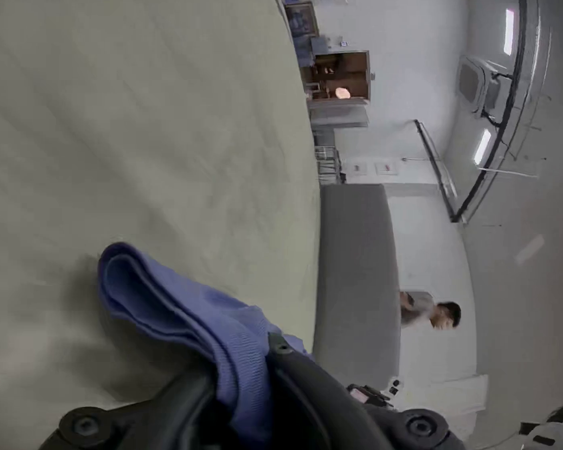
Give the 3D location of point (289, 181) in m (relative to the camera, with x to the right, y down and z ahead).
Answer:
(0.024, -0.116, 0.609)

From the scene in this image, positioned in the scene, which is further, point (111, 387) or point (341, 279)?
point (341, 279)

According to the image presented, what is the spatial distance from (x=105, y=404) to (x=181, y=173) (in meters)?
0.181

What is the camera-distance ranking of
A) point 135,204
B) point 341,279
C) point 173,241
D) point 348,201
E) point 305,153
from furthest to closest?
point 348,201 > point 341,279 > point 305,153 > point 173,241 > point 135,204

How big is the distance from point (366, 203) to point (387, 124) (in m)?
7.154

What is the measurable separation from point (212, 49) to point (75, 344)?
0.305 metres

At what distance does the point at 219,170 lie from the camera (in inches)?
9.28

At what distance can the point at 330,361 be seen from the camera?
105.0cm

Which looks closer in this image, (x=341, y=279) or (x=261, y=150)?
(x=261, y=150)

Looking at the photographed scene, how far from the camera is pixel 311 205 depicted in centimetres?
109.9

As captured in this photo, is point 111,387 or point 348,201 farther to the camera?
point 348,201

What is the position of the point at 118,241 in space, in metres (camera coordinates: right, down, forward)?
(-0.095, 0.009, 0.111)

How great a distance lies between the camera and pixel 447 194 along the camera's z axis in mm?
5077

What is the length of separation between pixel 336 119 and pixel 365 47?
242.1cm

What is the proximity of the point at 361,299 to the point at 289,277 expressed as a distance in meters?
0.813

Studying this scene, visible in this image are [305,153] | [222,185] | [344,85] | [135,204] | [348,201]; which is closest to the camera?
[135,204]

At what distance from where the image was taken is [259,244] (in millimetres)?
364

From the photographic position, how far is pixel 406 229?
714.8 centimetres

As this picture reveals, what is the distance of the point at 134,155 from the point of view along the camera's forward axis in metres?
0.122

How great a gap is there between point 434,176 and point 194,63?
31.133 ft

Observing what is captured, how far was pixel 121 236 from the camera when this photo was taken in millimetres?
113

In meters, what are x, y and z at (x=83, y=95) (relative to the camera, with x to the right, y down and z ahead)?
(-0.104, -0.073, 0.078)

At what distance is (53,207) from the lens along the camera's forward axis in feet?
0.229
